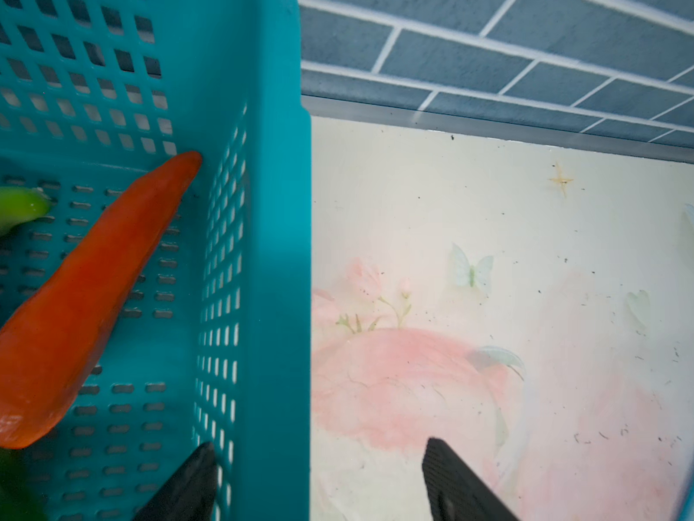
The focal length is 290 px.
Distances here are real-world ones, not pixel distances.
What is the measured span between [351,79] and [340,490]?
10.64 inches

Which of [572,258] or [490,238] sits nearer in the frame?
[490,238]

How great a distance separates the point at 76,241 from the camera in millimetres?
143

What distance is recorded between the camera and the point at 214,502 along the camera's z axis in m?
0.071

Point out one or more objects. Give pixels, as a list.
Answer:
- orange carrot (72,316)

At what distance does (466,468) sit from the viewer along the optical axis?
0.079 m

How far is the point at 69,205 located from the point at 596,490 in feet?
1.344

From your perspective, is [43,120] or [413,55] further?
[413,55]

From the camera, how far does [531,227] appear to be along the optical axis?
280 mm

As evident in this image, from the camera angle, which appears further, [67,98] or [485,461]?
[485,461]

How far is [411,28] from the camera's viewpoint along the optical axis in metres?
0.211

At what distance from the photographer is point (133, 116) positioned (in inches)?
5.50

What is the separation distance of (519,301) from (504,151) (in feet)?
0.420

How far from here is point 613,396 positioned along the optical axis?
267 millimetres

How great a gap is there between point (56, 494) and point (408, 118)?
1.066 ft

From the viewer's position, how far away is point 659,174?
37.2 cm

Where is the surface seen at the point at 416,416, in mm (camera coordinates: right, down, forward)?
(46, 99, 196)

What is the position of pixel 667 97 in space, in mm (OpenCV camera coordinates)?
(311, -147, 333)
